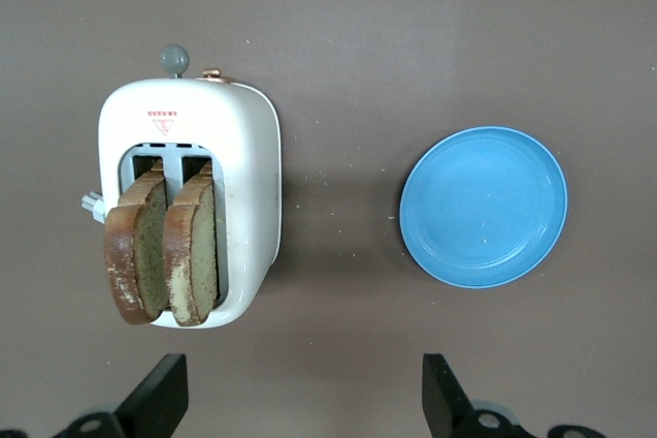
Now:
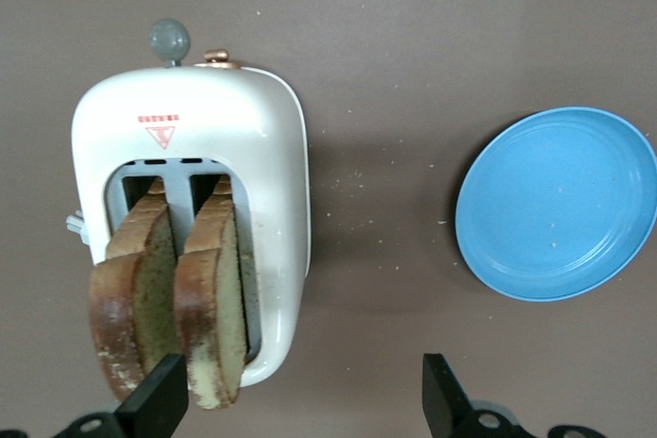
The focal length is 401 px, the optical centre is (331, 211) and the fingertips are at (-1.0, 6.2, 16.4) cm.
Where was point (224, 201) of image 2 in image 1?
[206, 177]
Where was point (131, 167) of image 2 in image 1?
[139, 148]
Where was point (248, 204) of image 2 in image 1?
[223, 179]
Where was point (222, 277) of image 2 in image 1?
[198, 225]
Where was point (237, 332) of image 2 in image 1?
[209, 275]
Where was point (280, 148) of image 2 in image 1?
[250, 140]
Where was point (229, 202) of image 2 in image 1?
[210, 178]
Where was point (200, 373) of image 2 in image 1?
[177, 288]
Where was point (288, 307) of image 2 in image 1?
[252, 264]
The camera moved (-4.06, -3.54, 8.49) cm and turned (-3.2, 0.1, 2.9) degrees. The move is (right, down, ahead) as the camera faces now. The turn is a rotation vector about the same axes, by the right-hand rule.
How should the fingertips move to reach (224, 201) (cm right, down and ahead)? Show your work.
Same point in image 1: (206, 177)
Lens distortion: small
With the camera's turn undone = (206, 177) rotated by (3.2, -0.1, -2.9) degrees = (202, 161)
Parallax in y = 161 − 201 = -40 px
Pixels from centre = 161 − 211 = -50 px
Depth = (focal length × move down − pixels from centre × move ahead) / parallax = (401 × (-3.54) − (-50) × 8.49) / (-40) = (-1419.54 − (-424.5)) / (-40) = -995.04 / (-40) = 24.9 cm
Right of the camera = (x − centre x) × depth / focal length = (224 − 331) × 24.9 / 401 = -6.6 cm
Down from the camera = (y − centre y) × depth / focal length = (201 − 211) × 24.9 / 401 = -0.6 cm
From the fingertips = (right, down, depth) − fingertips = (-6.6, -0.6, 24.9) − (-1.0, 6.2, 16.4) = (-5.6, -6.8, 8.5) cm
Between the fingers? no
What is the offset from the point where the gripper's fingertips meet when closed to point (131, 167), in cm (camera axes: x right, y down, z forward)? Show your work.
Same point in image 1: (139, 148)
Lens distortion: small
With the camera's turn undone = (139, 148) rotated by (3.2, -0.1, -2.9) degrees = (133, 135)
Parallax in y = 135 − 167 = -32 px
Pixels from centre = 135 − 211 = -76 px
Depth = (focal length × move down − pixels from centre × move ahead) / parallax = (401 × (-3.54) − (-76) × 8.49) / (-32) = (-1419.54 − (-645.24)) / (-32) = -774.3 / (-32) = 24.2 cm
Right of the camera = (x − centre x) × depth / focal length = (131 − 331) × 24.2 / 401 = -12.1 cm
Down from the camera = (y − centre y) × depth / focal length = (167 − 211) × 24.2 / 401 = -2.7 cm
From the fingertips = (right, down, depth) − fingertips = (-12.1, -2.7, 24.2) − (-1.0, 6.2, 16.4) = (-11.1, -8.9, 7.8) cm
Between the fingers? no
